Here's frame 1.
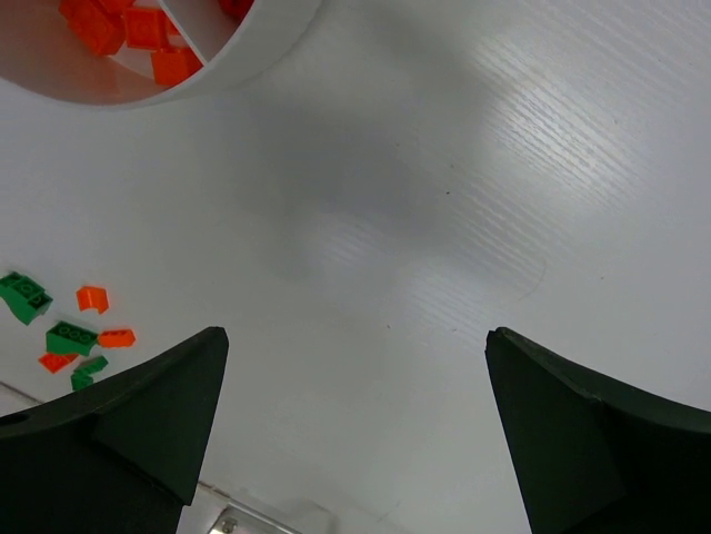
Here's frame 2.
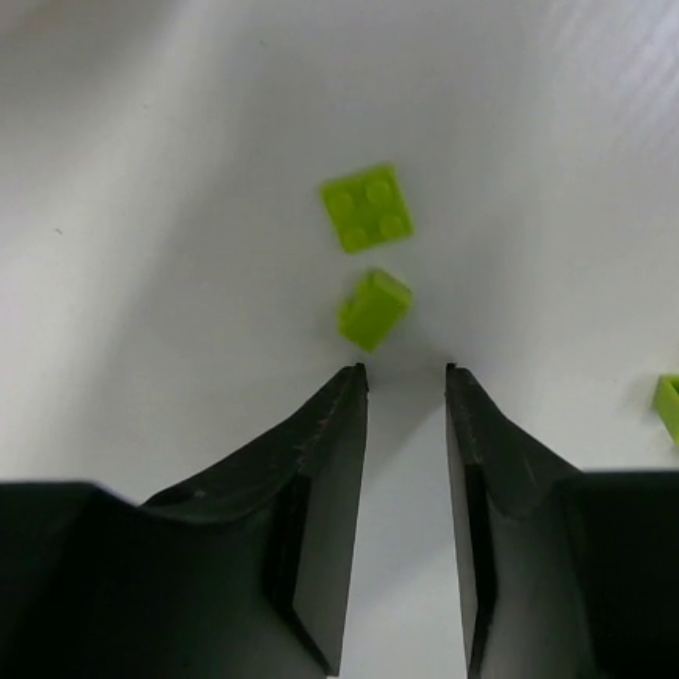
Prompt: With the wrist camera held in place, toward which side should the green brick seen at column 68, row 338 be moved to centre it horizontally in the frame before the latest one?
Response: right

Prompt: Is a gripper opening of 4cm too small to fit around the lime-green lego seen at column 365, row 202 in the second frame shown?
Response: no

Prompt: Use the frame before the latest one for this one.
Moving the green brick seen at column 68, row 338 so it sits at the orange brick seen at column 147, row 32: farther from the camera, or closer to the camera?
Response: closer

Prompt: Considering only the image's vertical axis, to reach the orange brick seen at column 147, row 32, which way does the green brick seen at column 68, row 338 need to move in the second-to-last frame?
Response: up

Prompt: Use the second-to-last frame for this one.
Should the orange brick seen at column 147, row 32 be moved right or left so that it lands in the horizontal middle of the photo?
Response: right

